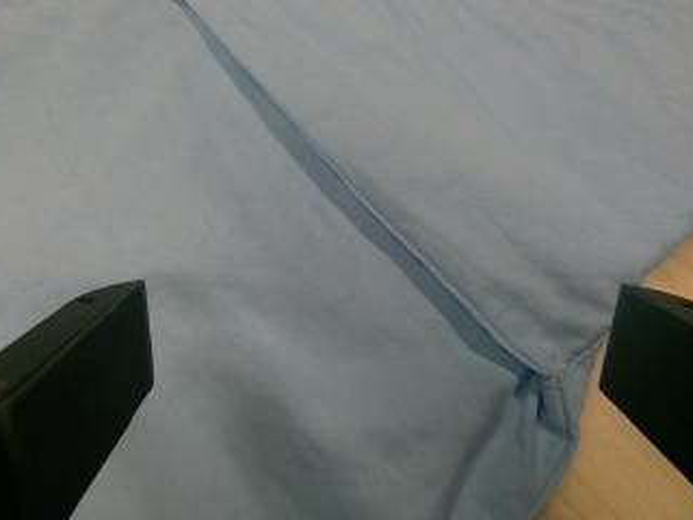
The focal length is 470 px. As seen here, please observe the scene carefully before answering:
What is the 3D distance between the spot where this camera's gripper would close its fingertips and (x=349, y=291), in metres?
0.014

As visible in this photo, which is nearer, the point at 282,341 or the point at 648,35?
the point at 282,341

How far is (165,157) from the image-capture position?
139mm

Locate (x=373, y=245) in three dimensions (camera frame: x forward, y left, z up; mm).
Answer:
(132, -7, 4)

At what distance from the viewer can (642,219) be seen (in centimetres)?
13.7

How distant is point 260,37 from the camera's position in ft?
0.503

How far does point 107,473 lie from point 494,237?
11.5 cm

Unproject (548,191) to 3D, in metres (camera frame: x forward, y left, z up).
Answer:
(0.137, -0.058, 0.020)

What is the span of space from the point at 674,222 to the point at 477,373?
7.5 centimetres

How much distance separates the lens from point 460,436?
4.54 inches

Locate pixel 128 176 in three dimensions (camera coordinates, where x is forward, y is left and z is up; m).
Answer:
(0.136, 0.064, 0.025)

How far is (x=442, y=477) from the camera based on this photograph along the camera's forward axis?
112mm

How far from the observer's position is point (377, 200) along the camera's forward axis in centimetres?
13.5

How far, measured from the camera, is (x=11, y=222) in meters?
0.130

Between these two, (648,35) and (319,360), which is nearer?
(319,360)

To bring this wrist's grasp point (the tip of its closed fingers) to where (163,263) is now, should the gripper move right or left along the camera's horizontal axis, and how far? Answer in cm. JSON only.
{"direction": "left", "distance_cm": 5.5}

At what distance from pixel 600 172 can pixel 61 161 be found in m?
0.162

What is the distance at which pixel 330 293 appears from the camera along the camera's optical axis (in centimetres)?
12.5

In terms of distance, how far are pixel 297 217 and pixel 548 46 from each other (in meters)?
0.107

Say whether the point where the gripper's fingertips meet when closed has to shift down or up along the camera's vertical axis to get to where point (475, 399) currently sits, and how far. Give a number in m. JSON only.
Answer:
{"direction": "down", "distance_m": 0.028}

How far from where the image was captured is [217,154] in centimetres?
13.9

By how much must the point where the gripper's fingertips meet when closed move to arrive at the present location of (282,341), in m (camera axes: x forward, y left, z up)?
(0.008, 0.021, -0.014)

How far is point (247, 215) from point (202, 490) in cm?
7.1

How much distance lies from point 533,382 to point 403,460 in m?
0.038
